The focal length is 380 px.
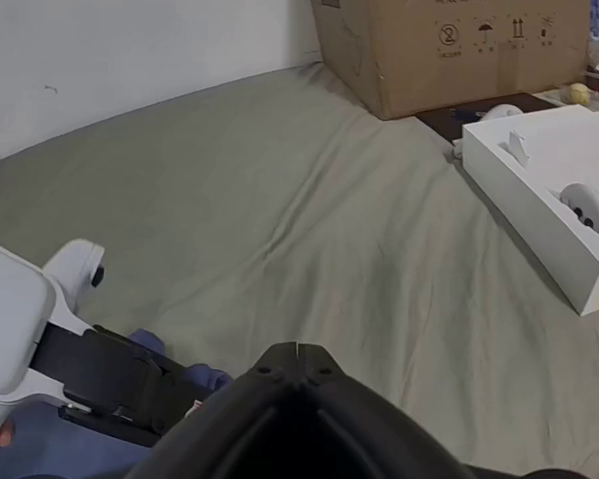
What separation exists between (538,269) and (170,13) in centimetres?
117.8

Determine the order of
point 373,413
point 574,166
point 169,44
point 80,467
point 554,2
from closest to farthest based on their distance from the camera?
point 373,413 → point 80,467 → point 574,166 → point 554,2 → point 169,44

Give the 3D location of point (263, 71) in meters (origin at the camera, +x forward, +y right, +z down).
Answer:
(1.152, -0.117, -0.547)

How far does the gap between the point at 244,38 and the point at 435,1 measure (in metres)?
0.72

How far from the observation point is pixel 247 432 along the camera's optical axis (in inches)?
2.90

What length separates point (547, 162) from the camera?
0.35 metres

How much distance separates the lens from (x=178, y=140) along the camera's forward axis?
30.64 inches

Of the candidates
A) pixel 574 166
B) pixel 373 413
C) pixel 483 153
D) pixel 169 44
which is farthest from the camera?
pixel 169 44

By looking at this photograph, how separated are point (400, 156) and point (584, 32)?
57.6 centimetres

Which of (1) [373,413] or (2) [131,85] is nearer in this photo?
(1) [373,413]

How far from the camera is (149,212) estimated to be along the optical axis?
0.55m

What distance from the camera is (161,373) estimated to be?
17.8cm

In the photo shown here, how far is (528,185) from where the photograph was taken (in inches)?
13.08

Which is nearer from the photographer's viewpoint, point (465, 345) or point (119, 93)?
point (465, 345)

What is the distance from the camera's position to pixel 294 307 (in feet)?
1.17

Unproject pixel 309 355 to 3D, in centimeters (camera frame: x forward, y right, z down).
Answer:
(10.3, 0.3, 3.2)

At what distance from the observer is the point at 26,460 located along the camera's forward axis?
0.25 metres

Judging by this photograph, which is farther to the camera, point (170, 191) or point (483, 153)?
point (170, 191)

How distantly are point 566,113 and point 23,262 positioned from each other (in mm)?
609

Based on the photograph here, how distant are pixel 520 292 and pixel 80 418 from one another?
13.71 inches

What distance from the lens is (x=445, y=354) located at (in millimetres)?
286

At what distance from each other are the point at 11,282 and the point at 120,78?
118.4 cm

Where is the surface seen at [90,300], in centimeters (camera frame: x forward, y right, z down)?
(41.1, -25.0, 8.0)
